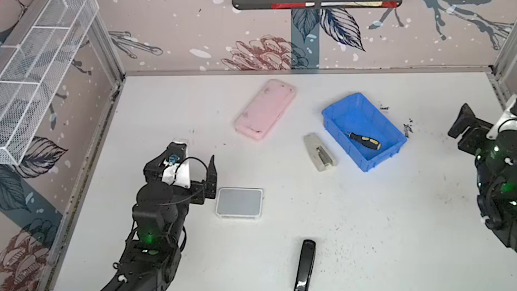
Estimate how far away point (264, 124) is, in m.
1.073
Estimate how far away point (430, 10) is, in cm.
112.5
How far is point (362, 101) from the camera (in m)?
1.102
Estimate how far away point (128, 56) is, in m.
1.228
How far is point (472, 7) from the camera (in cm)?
110.6
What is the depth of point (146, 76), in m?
1.257
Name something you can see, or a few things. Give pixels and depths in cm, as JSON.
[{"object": "black yellow handled screwdriver", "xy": [372, 143], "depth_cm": 103.7}, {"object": "black stapler", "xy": [302, 282], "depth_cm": 81.0}, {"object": "pink phone case", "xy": [256, 119], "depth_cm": 109.9}, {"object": "blue plastic bin", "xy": [355, 114], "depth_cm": 112.3}, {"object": "white wire mesh shelf", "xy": [7, 119], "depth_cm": 72.5}, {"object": "grey small stapler", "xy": [321, 158], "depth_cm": 100.2}]
